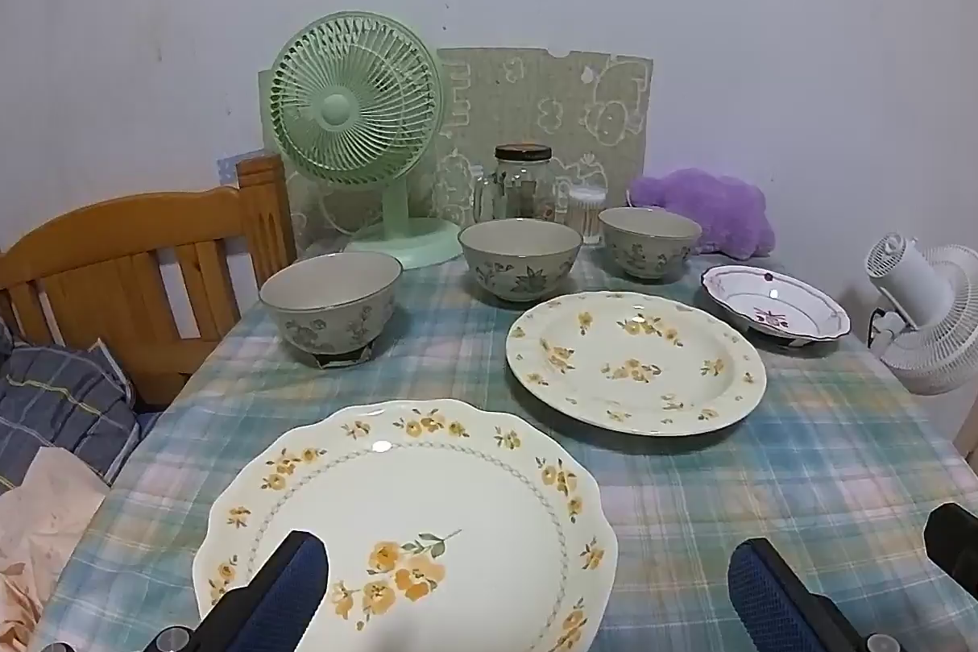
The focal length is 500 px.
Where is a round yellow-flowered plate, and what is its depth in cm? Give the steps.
Position in the image: (636, 360)
Opposite edges: (506, 343), (766, 386)
Size in pixels = sqrt((766 - 506)**2 + (386 - 343)**2) = 264 px
True size ~ 20.0 cm
Depth = focal length * true size / size in pixels = 500 * 20.0 / 264 = 37.9 cm
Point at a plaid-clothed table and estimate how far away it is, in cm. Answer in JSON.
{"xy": [805, 477], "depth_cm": 30.5}
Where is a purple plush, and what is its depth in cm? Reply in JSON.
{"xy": [716, 211], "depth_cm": 62.8}
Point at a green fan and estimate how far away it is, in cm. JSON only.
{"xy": [354, 106], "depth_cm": 42.4}
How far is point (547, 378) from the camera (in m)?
0.340
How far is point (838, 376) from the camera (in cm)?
41.4
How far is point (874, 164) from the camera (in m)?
0.647
